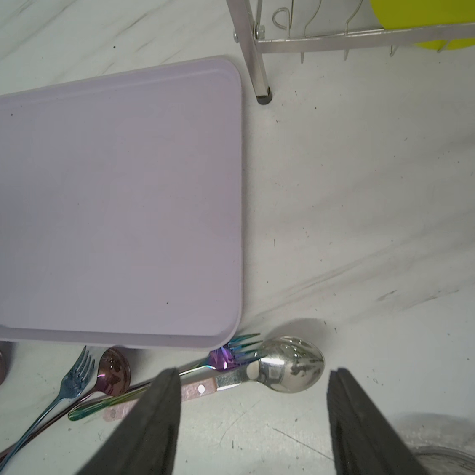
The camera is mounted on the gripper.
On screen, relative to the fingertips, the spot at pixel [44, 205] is higher.
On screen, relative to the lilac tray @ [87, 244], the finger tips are lower.
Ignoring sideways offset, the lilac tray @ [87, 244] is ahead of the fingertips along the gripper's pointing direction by 0.193 m.
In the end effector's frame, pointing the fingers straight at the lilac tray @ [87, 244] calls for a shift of 0.181 m left and 0.064 m down.
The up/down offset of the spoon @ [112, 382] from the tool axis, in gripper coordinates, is 0.149 m down.
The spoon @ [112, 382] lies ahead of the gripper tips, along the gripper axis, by 0.106 m.
